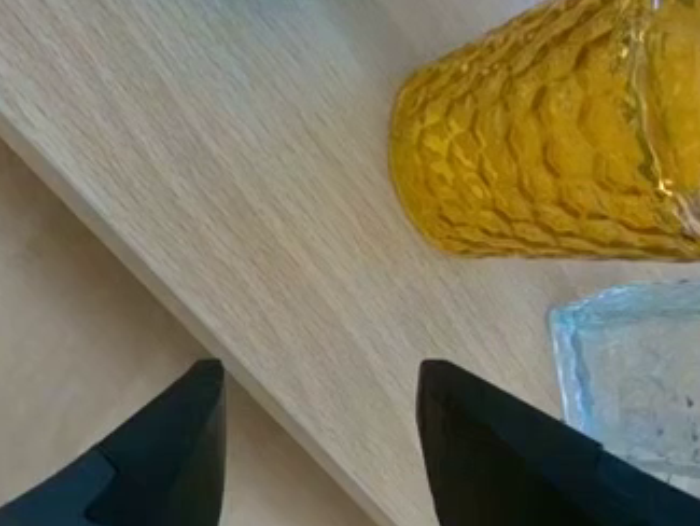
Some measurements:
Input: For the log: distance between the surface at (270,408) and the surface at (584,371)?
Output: Approx. 0.113 meters.
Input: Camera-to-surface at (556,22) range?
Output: Approx. 0.167 meters.
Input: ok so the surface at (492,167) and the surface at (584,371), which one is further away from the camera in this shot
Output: The surface at (584,371).
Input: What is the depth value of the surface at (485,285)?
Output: Approx. 0.225 meters.
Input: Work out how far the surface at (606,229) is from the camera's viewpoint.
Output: Approx. 0.165 meters.
